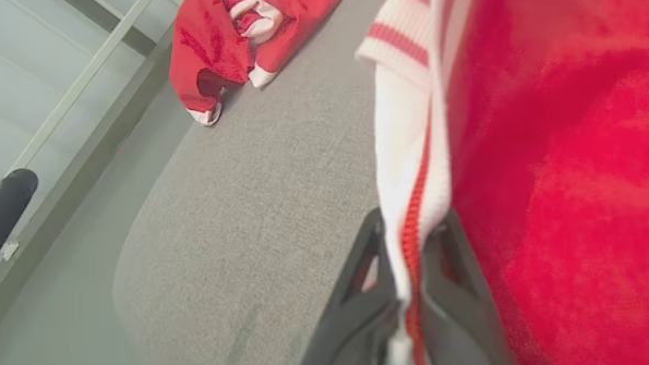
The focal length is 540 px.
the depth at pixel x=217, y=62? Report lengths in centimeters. The z-distance from the camera to pixel x=217, y=62 is 49.9 centimeters.
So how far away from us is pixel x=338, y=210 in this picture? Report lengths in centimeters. From the lens, pixel x=338, y=210 is about 27.6 centimeters away.
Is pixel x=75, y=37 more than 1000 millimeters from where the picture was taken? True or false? True
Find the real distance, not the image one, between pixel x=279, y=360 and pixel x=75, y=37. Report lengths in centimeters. The straight-line distance between pixel x=279, y=360 and pixel x=75, y=37 is 221.0 centimeters.
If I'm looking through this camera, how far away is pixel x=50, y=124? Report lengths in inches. From the lens, pixel x=50, y=124 is about 82.8 inches away.
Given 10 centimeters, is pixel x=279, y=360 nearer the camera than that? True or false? False
